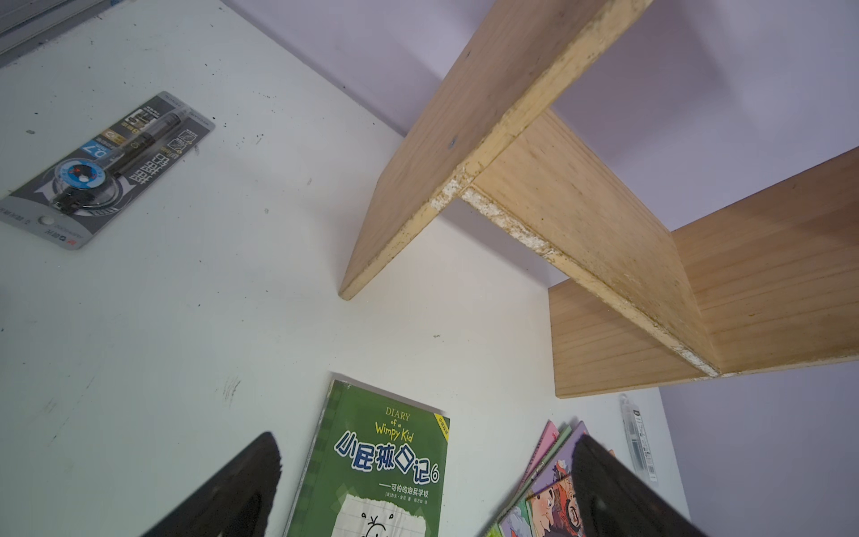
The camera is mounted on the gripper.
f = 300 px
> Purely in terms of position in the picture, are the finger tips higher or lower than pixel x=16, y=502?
In the picture, the finger tips appear higher than pixel x=16, y=502.
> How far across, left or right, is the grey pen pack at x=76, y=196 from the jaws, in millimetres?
291 mm left, approximately.
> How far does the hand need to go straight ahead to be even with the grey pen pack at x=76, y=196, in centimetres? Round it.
Close to 19 cm.
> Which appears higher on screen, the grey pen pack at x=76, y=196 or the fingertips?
In the photo, the grey pen pack at x=76, y=196 appears higher than the fingertips.
